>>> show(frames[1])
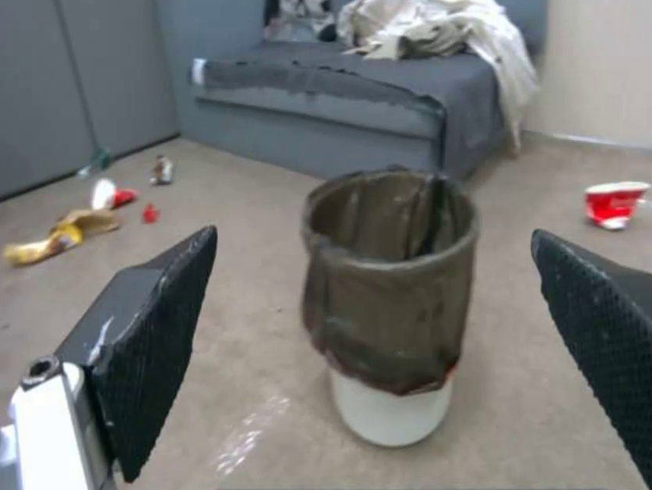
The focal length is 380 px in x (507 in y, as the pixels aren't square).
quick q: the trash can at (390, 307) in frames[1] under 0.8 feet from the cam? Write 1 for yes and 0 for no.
0
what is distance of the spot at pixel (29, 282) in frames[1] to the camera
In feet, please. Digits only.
3.4
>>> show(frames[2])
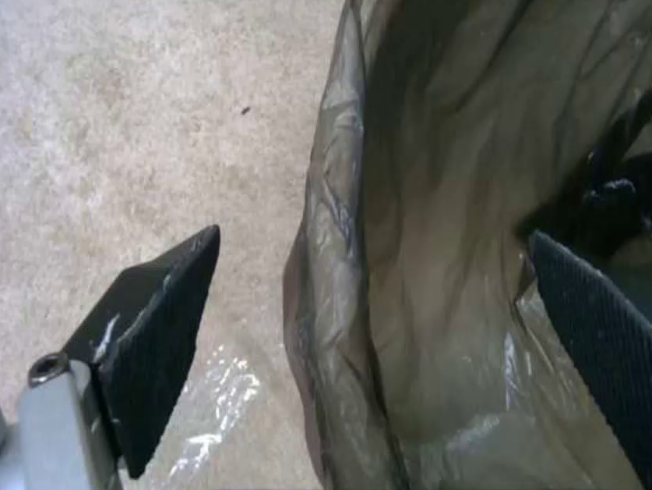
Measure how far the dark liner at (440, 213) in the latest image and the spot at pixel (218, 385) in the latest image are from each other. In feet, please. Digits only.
0.7
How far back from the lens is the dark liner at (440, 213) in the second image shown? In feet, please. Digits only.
0.8
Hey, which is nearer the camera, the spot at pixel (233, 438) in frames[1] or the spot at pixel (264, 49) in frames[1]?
spot at pixel (233, 438) in frames[1]
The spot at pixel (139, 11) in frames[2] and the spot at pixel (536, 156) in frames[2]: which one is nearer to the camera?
spot at pixel (536, 156) in frames[2]
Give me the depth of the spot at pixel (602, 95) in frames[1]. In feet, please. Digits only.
4.6
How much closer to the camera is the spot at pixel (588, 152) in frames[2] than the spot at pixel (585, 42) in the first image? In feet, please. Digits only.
3.7
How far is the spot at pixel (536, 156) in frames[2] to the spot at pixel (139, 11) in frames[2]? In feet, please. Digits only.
1.4
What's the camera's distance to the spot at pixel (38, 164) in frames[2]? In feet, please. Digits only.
1.2
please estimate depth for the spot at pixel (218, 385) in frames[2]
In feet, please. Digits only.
1.0
